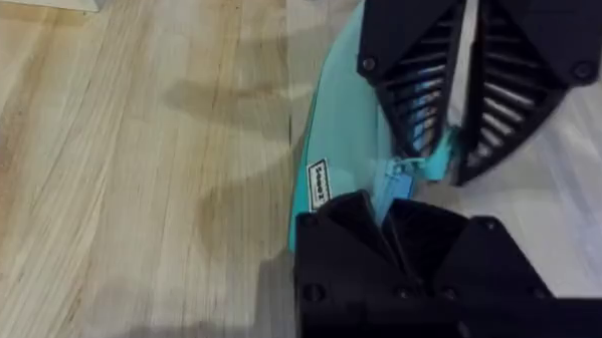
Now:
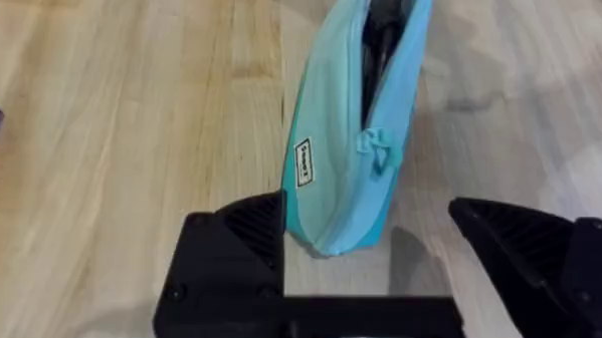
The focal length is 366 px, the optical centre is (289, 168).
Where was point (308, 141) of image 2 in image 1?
[323, 162]
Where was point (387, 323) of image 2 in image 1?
on the gripper
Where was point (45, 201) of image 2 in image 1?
[38, 223]
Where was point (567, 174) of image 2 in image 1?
[584, 198]
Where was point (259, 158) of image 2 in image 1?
[266, 180]
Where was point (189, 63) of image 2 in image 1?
[194, 82]
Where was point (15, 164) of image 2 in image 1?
[8, 184]
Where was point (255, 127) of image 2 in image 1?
[262, 148]
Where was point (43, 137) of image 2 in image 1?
[40, 156]
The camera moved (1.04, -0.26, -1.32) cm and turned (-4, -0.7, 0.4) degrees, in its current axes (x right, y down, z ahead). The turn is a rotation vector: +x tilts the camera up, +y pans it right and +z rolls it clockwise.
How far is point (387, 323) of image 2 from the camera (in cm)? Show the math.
Same point in image 1: it moves with the camera, so can't triangulate
Depth ≈ 9.2 cm
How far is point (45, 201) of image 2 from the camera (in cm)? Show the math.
Same point in image 1: (38, 223)
Lens distortion: small
Without the rotation = (38, 223) rotated by (4, 0.7, -0.4) degrees = (47, 198)
Parallax in y = 198 - 201 = -3 px, too small to triangulate
Depth ≈ 27.5 cm
